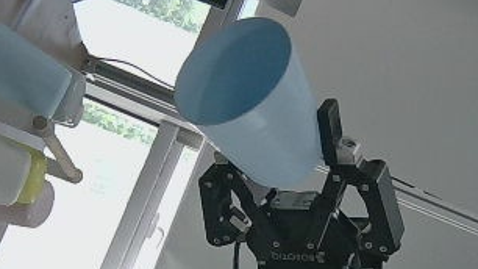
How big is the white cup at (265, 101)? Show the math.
Real size ≈ 10.8 cm
Edge pixels: (203, 43), (320, 153)
Size in the image = sqrt((320 - 203)^2 + (153 - 43)^2) = 161 px
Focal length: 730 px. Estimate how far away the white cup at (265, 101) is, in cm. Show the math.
Depth = focal length * real size / size in the image = 730 * 10.8 / 161 = 49.0 cm
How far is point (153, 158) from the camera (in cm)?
278.2
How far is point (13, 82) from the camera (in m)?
0.69
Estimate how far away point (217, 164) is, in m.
0.56
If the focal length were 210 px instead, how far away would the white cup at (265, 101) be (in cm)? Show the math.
Depth = focal length * real size / size in the image = 210 * 10.8 / 161 = 14.1 cm
